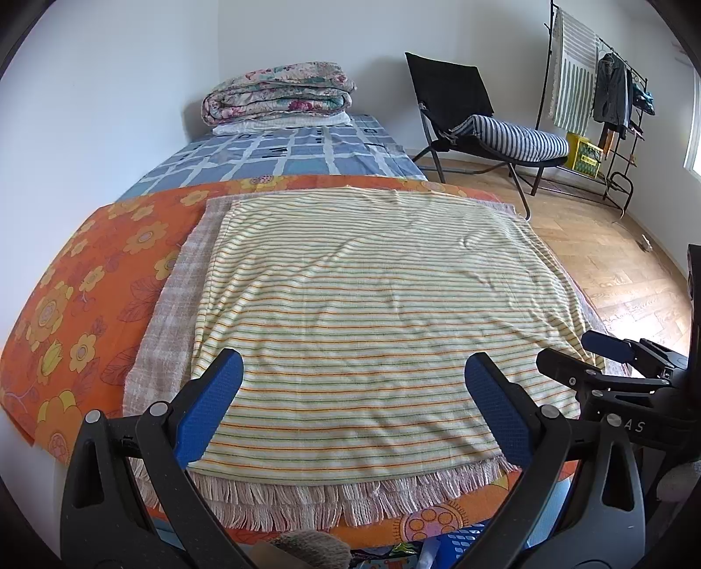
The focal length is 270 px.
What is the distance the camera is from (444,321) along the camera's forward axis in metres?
0.286

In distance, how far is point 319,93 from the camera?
40.53 inches

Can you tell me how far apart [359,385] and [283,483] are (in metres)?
0.111

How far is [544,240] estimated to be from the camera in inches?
41.27

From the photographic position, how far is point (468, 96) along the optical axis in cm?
125.3

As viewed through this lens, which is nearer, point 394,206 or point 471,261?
point 471,261

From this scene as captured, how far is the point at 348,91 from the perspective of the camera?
1.048 meters

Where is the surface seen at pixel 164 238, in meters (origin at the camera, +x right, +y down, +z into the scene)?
(-0.334, -0.068, 0.398)

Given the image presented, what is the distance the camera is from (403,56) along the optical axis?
50.91 inches

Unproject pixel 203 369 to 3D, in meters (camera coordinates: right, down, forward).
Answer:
(-0.142, 0.089, 0.221)

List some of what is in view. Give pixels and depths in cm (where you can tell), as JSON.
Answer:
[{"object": "striped cushion", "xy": [508, 135], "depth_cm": 79.0}, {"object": "orange flowered cover", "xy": [88, 280]}, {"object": "clothes rack", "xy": [550, 45]}, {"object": "yellow striped cloth", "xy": [363, 301], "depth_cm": 30.1}, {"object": "folded floral quilt", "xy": [280, 96], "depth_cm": 102.0}, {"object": "blue checked sheet", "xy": [285, 153], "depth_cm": 79.4}]

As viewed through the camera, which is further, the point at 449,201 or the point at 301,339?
the point at 449,201

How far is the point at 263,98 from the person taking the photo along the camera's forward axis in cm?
100.7

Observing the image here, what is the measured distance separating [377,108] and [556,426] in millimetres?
1870

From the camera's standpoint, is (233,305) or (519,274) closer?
(233,305)

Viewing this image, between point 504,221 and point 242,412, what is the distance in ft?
1.788

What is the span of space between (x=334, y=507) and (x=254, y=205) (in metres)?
0.446

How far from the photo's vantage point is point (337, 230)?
398mm
